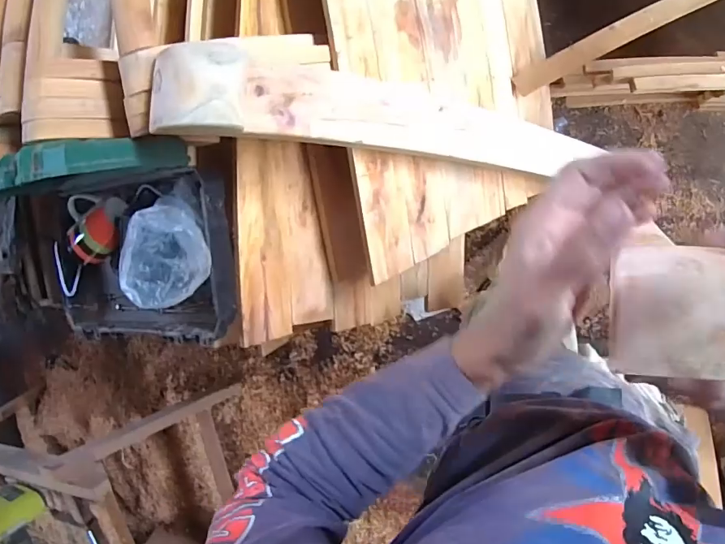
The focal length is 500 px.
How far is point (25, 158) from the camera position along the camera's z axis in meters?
0.430

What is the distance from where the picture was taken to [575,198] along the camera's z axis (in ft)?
0.860

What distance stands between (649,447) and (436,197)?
1.953 ft

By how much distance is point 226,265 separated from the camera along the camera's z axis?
0.716 meters

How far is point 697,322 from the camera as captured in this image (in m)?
0.237

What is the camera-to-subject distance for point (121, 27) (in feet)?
1.578

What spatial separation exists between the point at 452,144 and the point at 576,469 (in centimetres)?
59.3

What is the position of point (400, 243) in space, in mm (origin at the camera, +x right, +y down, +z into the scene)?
(61, -47, 816)

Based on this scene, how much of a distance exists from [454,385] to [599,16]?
1344 millimetres

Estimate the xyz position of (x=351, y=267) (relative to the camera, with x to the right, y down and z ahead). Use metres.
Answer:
(-0.020, -0.009, 0.892)

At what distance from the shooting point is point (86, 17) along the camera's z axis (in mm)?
824

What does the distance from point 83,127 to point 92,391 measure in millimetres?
1841

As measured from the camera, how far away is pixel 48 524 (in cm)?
118.1

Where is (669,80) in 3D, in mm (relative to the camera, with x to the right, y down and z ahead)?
(607, -409, 816)

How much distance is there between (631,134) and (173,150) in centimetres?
113.5

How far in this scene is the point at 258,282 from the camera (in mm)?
753

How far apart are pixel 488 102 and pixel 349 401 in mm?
771

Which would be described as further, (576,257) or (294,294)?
(294,294)

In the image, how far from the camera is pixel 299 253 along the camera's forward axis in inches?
31.73
